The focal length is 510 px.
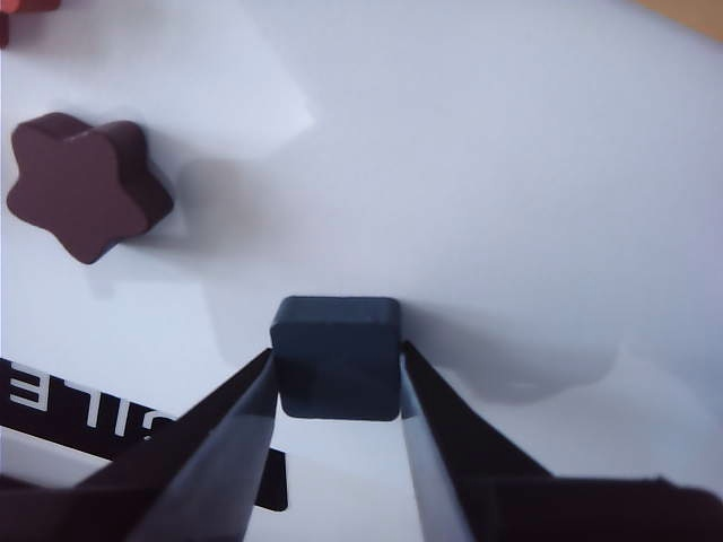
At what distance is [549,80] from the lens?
0.105 metres

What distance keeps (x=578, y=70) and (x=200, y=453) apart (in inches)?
3.89

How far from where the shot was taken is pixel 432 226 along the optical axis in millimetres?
121

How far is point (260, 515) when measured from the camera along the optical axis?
247mm

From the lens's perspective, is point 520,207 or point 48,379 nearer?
point 520,207

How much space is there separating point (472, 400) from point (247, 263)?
7.4 cm

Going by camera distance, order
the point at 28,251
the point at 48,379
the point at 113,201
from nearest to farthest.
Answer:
the point at 113,201
the point at 28,251
the point at 48,379

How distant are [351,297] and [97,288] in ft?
0.219

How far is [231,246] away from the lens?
0.412ft

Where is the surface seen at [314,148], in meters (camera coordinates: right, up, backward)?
(-0.012, 0.026, -0.112)

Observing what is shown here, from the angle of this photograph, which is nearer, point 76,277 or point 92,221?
point 92,221

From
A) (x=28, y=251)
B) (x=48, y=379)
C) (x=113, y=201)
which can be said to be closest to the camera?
(x=113, y=201)

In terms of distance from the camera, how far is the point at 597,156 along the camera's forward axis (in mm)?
112

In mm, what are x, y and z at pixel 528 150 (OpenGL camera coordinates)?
(35, 26, -112)

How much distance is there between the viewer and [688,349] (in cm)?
13.5

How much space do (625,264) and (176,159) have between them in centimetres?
10.8

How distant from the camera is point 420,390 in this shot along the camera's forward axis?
9.6cm

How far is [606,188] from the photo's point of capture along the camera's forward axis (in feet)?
0.379

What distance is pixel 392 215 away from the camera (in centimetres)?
11.9

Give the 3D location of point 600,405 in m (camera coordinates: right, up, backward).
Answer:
(0.066, -0.039, -0.146)

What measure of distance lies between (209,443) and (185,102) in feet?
0.229

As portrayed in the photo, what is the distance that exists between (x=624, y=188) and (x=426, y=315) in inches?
2.16

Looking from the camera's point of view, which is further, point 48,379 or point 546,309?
point 48,379
